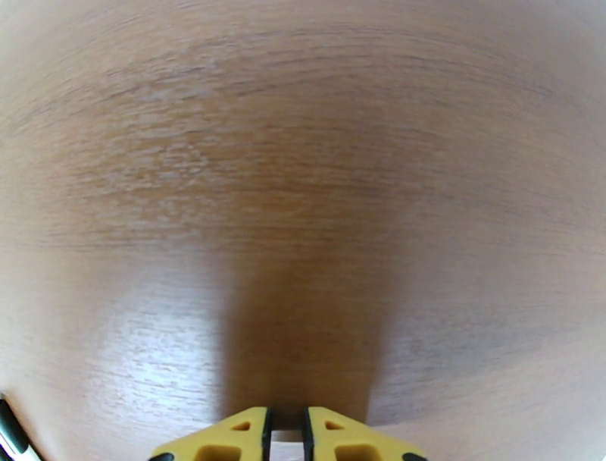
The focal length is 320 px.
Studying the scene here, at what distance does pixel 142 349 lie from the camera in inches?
3.41

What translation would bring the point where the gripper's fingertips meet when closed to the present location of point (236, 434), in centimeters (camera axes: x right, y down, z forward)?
(-1.7, -0.3, -2.0)

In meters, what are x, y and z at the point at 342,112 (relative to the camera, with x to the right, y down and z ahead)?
(0.011, -0.034, 0.071)

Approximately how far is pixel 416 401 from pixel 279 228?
7.2 centimetres

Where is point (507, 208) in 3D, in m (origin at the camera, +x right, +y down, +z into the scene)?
(0.062, -0.013, 0.077)

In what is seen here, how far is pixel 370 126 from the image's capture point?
7.2cm

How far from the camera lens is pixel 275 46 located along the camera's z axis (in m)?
0.066

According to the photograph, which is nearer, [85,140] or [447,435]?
[85,140]

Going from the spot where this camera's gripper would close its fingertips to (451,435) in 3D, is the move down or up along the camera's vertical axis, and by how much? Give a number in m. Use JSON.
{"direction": "down", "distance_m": 0.023}

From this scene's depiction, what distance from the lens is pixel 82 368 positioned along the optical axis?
0.090 m

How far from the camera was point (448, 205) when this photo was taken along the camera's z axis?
0.251ft

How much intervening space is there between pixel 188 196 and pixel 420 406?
0.319ft

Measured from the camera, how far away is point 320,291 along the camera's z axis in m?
0.082

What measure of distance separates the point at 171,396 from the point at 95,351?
3.0cm

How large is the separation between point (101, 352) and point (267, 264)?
0.066 meters

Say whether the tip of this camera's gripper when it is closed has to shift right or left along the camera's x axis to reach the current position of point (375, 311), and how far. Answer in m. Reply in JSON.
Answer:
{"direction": "right", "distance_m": 0.019}

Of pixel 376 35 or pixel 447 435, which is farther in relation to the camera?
pixel 447 435

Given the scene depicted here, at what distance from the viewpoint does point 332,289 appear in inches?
3.22

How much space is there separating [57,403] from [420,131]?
0.552ft

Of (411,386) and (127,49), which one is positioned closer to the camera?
(127,49)

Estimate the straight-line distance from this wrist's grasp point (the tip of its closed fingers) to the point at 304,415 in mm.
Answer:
2

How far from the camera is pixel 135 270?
0.080m

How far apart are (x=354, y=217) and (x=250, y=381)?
55mm

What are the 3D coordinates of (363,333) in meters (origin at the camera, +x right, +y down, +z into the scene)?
(0.019, 0.022, 0.085)

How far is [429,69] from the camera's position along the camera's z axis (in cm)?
6.7
